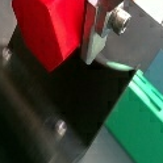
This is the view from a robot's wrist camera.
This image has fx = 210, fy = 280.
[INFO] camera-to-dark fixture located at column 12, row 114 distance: 97 mm
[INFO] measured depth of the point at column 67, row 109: 194 mm
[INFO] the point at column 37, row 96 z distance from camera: 190 mm
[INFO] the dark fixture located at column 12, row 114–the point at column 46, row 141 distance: 62 mm
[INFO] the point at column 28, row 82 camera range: 196 mm
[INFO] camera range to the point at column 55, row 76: 197 mm
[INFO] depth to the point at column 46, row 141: 155 mm
